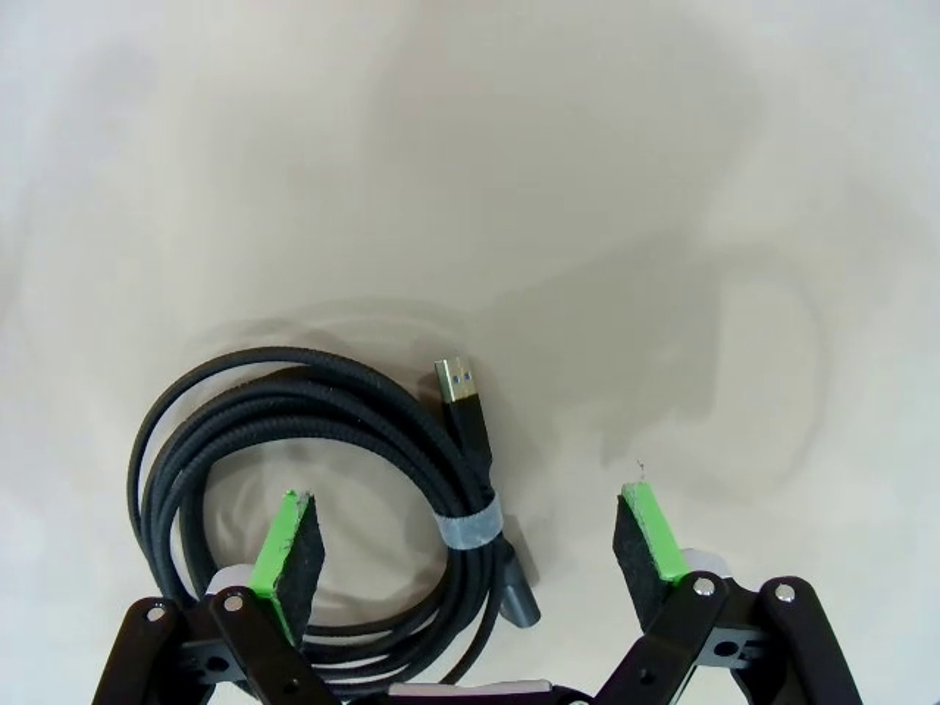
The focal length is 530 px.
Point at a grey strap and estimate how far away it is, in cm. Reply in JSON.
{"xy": [473, 523], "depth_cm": 14.8}
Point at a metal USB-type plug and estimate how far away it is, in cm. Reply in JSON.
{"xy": [457, 382], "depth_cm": 15.4}
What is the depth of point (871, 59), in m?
0.14
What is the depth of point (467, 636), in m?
0.18
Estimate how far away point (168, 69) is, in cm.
13.6
